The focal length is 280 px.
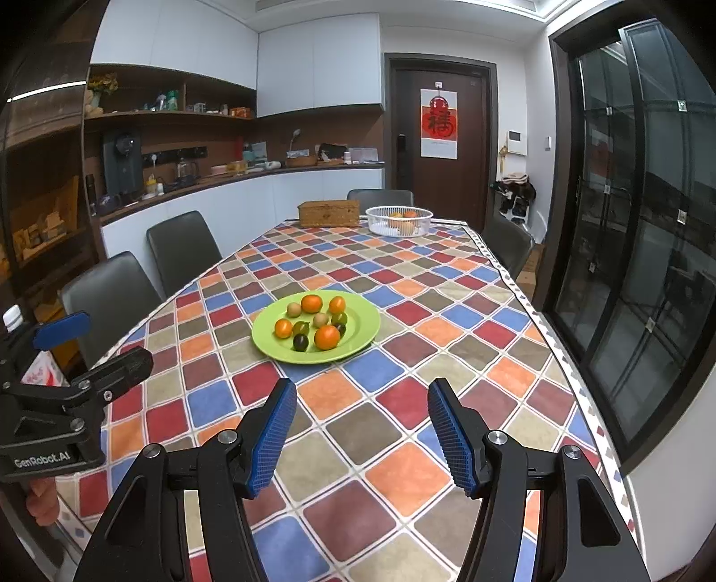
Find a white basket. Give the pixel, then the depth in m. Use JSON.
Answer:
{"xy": [399, 220], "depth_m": 0.940}

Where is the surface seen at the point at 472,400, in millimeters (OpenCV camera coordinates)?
(147, 122, 333)

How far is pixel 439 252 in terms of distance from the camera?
83.2 cm

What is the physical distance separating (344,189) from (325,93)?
82.1cm

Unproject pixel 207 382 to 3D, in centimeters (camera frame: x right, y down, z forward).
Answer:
(-23.4, 11.2, 36.2)

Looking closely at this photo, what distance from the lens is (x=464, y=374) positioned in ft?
1.242

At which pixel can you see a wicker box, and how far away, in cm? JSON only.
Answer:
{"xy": [329, 214], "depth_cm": 110.2}

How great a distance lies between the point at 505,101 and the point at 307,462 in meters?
2.720

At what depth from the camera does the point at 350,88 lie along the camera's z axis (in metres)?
1.585

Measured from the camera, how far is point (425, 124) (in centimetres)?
204.1

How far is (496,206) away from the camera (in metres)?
2.118

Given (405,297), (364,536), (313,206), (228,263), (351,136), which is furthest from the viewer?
(351,136)

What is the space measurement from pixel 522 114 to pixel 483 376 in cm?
251.9

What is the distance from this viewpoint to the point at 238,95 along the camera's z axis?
1.590m

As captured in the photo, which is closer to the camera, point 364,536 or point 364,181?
point 364,536

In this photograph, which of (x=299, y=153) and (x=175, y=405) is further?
(x=299, y=153)

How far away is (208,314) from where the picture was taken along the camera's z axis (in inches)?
21.03

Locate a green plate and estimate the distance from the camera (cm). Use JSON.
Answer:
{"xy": [363, 320], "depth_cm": 48.1}

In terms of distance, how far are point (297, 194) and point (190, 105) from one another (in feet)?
3.863

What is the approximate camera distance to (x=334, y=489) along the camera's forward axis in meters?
0.236
